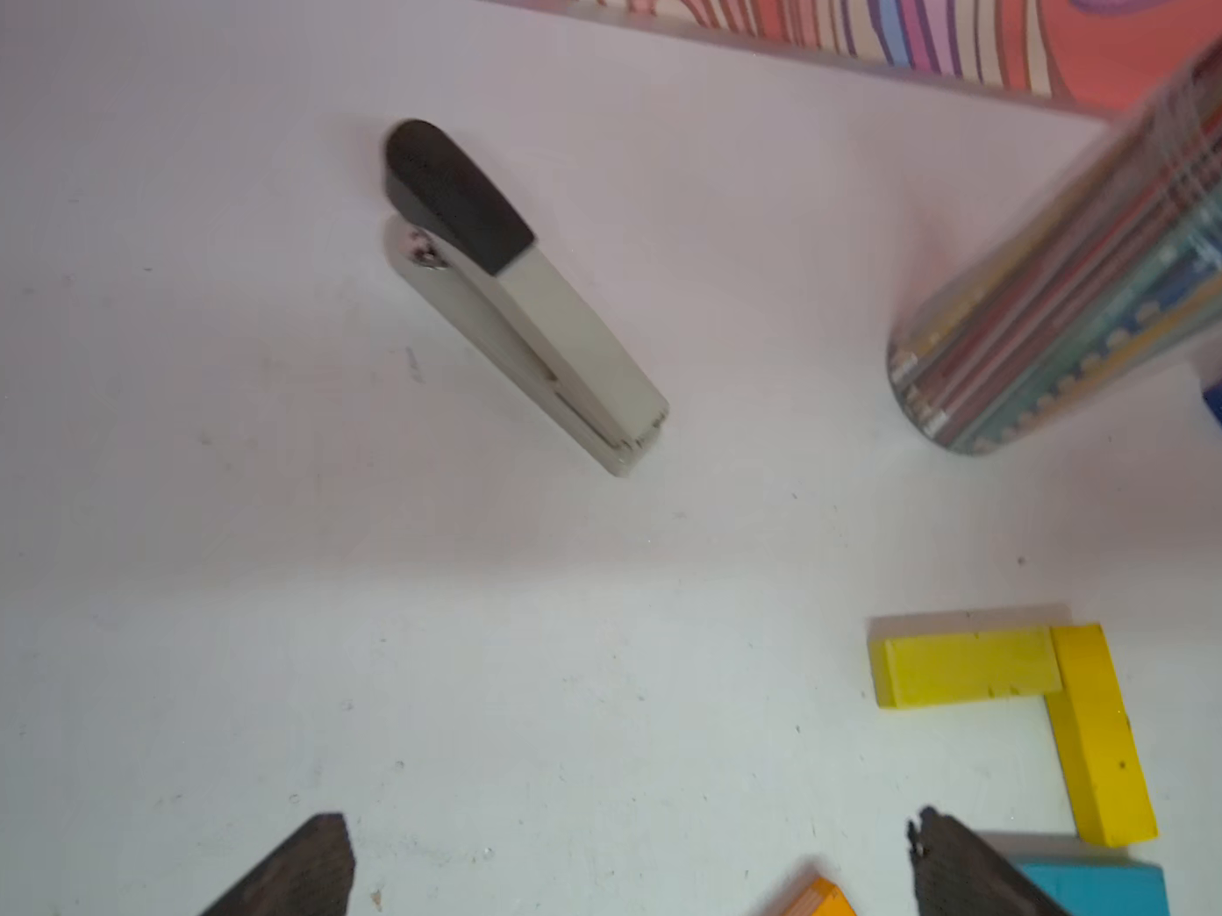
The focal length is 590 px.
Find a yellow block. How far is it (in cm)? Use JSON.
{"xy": [1088, 711], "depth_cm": 26.9}
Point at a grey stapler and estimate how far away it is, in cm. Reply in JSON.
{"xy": [461, 250], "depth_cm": 22.3}
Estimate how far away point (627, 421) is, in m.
0.237
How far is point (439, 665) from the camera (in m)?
0.230
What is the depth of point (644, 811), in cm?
23.2
